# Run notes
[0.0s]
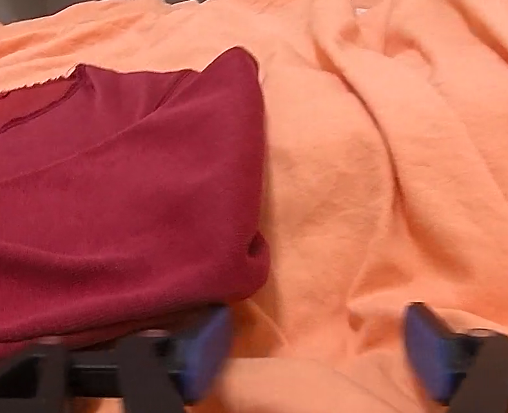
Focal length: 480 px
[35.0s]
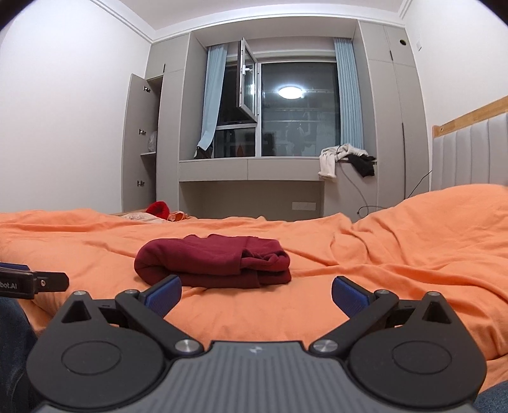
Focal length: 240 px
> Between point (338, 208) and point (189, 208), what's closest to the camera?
Point (338, 208)
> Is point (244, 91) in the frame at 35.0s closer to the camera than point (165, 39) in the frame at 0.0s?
No
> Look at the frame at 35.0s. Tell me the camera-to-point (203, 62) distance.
2.373 meters
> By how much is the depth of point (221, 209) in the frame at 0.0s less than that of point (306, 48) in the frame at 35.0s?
2.150 meters
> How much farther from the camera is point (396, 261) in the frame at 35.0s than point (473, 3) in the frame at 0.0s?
0.151 meters
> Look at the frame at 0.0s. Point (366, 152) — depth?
0.221 meters
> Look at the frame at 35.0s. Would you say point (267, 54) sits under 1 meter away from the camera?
No
